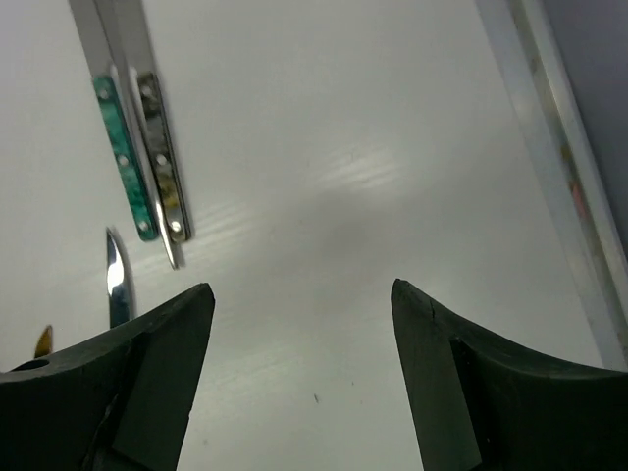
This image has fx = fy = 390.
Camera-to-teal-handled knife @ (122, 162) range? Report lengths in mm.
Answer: 263 millimetres.
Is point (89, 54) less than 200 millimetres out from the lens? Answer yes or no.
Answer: No.
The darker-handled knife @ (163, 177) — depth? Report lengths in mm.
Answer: 262 millimetres.
